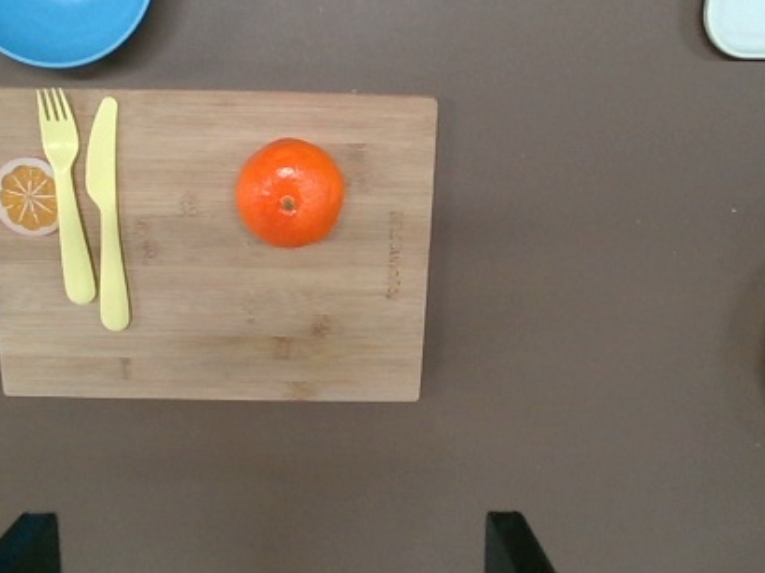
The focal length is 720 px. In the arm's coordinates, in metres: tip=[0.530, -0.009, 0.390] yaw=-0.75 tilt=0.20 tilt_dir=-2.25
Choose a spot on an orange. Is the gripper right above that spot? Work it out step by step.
Orange: at (289, 194)
Going straight down, the gripper lands at: (298, 209)
Offset right in the picture ≈ -0.005 m
Offset up in the picture ≈ 0.010 m
Picture right, in the arm's axes = (cos(yaw), sin(yaw)) = (cos(-0.75), sin(-0.75)) = (0.732, -0.682)
Picture up, in the arm's axes = (-sin(yaw), cos(yaw)) = (0.682, 0.732)
Move = offset right × picture right + offset up × picture up = -0.005 × (0.732, -0.682) + 0.010 × (0.682, 0.732) = (0.003, 0.011) m
Target = tip + move = (0.530, -0.009) + (0.003, 0.011) = (0.533, 0.002) m
Distance to move = √(0.003² + 0.011²) = 0.011 m
Lined up (within 0.02 m)? 0.011 < 0.02, so yes
